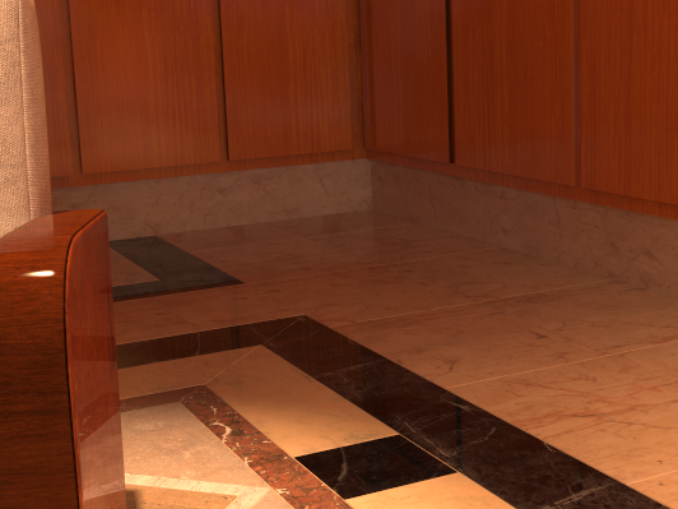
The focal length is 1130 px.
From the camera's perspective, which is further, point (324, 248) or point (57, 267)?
point (324, 248)

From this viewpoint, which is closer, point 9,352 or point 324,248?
point 9,352

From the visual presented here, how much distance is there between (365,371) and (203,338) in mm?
580

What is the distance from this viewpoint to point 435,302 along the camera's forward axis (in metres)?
3.47

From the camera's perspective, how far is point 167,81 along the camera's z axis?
4.68 metres

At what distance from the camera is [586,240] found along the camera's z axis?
3.79 meters

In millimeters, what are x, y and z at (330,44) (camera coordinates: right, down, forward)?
(-36, -931, 4968)

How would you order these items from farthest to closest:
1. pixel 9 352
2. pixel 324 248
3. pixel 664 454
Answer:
pixel 324 248 → pixel 664 454 → pixel 9 352

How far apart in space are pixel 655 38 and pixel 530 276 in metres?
0.90

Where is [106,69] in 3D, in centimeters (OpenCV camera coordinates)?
(-94, -75, 457)

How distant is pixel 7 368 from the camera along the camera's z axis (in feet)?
4.43

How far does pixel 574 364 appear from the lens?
2804 mm

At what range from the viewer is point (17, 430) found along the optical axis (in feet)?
4.47

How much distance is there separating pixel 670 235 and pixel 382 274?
0.99m

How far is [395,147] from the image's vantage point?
4.85 metres

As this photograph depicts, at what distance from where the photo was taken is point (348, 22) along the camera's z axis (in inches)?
197

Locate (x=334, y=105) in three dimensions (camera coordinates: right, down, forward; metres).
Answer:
(-0.02, -0.67, 5.03)

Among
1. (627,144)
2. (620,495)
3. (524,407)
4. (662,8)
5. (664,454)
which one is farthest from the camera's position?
(627,144)

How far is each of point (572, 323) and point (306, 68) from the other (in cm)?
219

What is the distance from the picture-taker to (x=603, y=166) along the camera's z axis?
3579 millimetres

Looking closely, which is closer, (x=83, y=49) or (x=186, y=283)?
(x=186, y=283)

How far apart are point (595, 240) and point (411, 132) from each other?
1.20 metres

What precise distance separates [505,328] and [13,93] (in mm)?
1769
